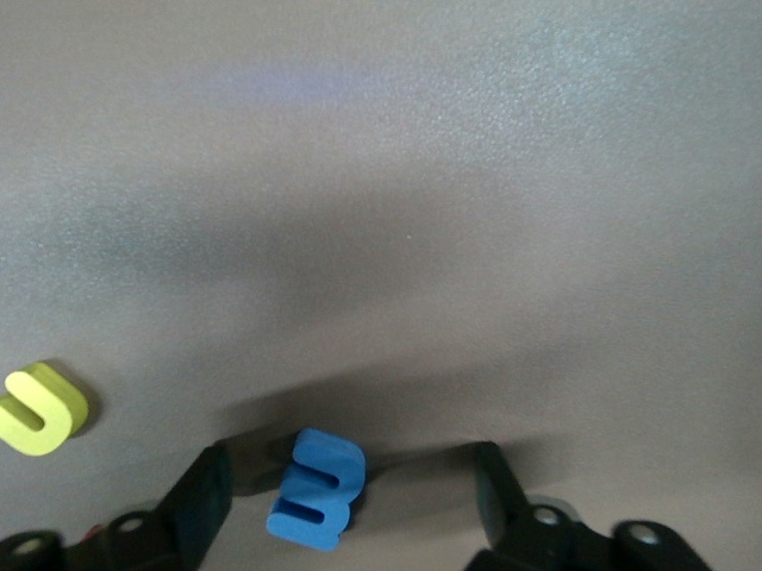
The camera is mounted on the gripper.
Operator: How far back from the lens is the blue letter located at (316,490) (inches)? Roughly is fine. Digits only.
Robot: 6
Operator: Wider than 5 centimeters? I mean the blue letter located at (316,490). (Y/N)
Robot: N
